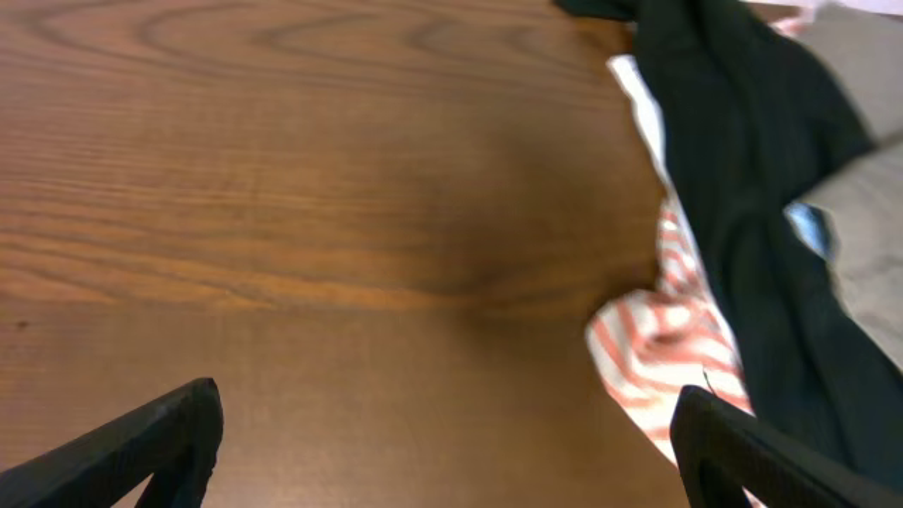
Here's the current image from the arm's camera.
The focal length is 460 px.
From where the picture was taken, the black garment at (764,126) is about 35.3 cm away.
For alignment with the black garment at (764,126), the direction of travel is right.
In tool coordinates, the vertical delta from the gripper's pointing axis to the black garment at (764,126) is 1.4 cm up.
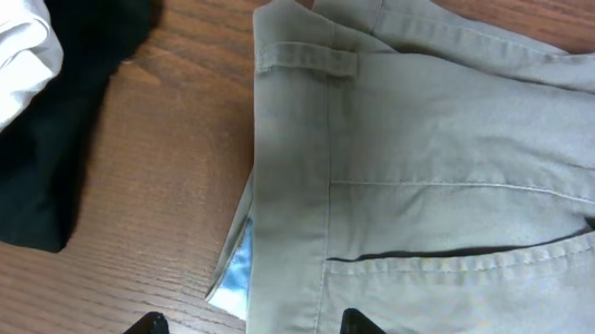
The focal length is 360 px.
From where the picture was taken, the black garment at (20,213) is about 17.6 cm away.
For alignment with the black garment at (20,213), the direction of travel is left.
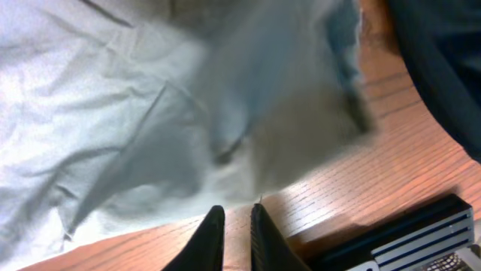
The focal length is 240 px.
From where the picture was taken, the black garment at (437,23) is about 15.7 cm away.
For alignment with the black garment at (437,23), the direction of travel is right.
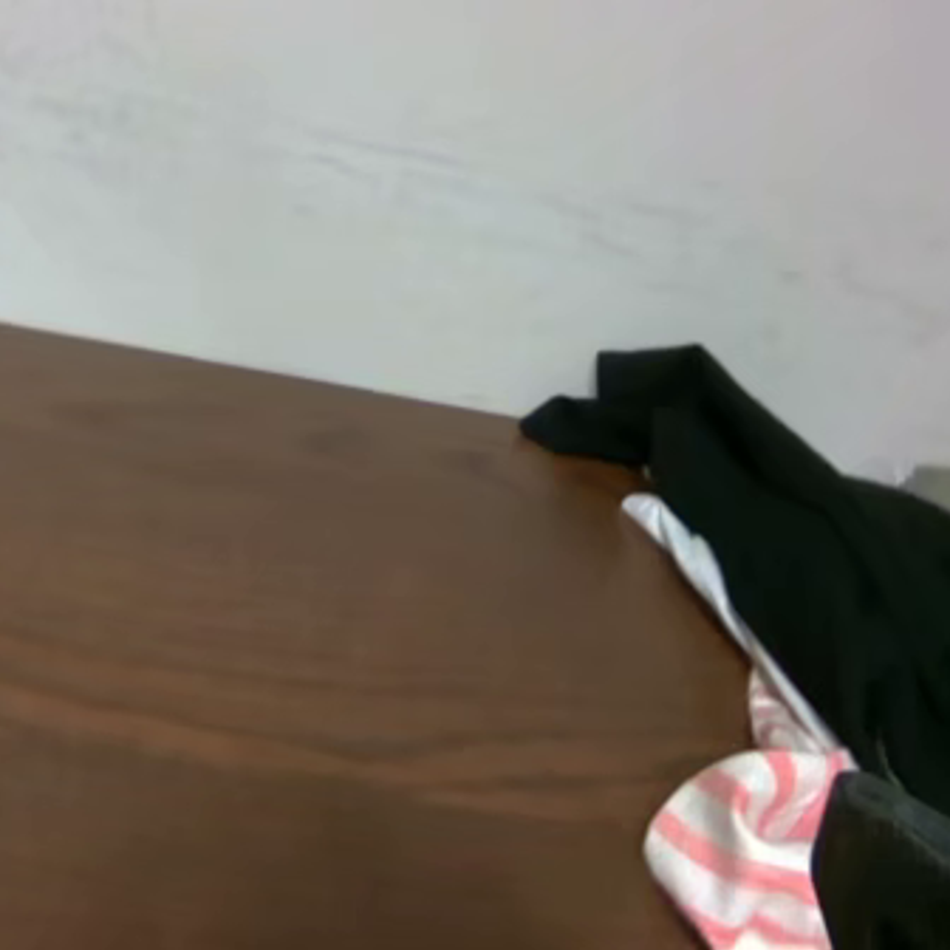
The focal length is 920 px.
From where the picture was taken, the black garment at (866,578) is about 43.0 cm away.
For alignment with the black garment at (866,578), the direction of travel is right.
